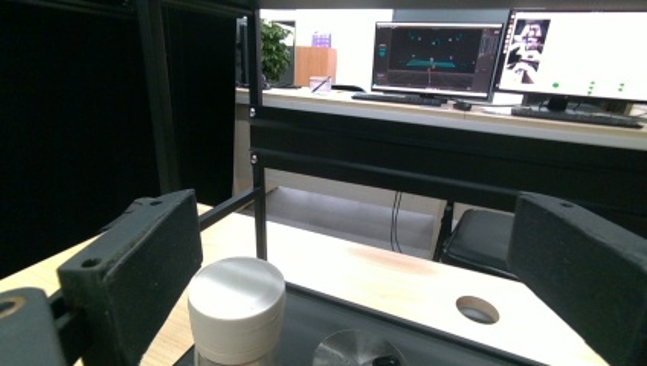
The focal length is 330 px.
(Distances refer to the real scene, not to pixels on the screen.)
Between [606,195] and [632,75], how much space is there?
1538mm

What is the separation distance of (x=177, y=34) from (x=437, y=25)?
1175 millimetres

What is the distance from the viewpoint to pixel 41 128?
110.0 cm

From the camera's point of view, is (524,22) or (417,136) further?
(524,22)

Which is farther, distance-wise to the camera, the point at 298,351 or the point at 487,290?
the point at 487,290

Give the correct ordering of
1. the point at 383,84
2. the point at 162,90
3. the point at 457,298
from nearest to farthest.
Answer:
the point at 162,90, the point at 457,298, the point at 383,84

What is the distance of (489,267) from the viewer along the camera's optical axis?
84.9cm

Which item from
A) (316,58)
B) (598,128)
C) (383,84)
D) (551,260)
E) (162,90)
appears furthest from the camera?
(316,58)

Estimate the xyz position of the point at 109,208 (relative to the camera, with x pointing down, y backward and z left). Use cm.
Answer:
(10.0, -138.2, 88.8)

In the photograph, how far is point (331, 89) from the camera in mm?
2078

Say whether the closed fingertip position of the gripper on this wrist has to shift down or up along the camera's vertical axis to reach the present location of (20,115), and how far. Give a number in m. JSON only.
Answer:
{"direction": "up", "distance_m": 0.223}

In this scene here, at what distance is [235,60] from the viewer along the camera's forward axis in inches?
55.94

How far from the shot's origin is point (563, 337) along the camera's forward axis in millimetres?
362

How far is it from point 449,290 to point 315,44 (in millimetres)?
3877

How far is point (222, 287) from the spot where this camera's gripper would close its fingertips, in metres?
0.121

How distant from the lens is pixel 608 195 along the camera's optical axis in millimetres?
224

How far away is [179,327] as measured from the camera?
366 mm

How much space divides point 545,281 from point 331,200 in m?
1.728

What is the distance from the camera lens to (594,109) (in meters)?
1.399

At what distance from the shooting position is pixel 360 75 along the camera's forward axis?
12.298 feet

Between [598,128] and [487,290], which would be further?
[598,128]

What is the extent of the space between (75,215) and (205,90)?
0.699m

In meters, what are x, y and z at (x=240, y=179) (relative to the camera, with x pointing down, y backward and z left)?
(-0.030, -1.949, 0.478)

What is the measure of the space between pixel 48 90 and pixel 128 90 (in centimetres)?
33.4

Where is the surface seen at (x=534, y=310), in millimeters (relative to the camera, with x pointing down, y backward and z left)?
(152, -400, -256)

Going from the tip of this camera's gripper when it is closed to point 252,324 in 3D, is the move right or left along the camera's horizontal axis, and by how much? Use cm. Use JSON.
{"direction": "left", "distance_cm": 4.6}

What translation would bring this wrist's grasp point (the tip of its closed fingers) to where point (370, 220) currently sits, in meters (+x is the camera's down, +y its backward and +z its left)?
(0.167, -1.492, -0.219)
